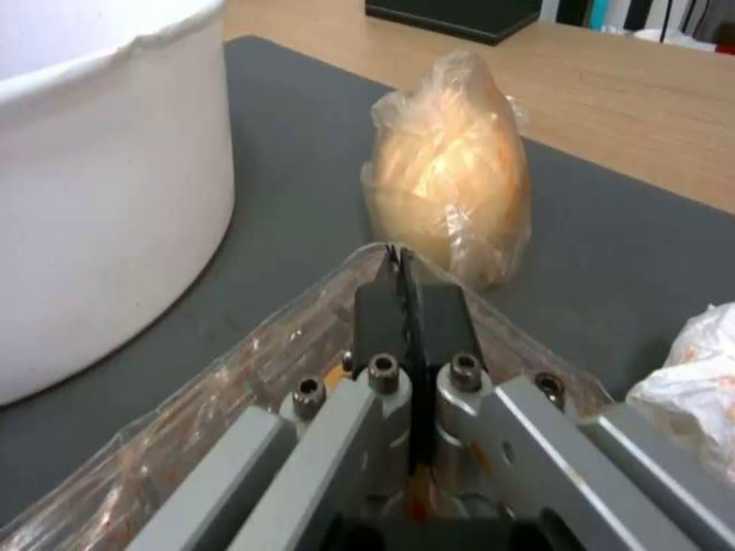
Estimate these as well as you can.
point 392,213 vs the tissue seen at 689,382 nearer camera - the tissue seen at 689,382
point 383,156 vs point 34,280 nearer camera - point 34,280
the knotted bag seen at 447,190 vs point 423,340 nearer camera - point 423,340
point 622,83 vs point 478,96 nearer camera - point 478,96
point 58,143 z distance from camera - 114 mm
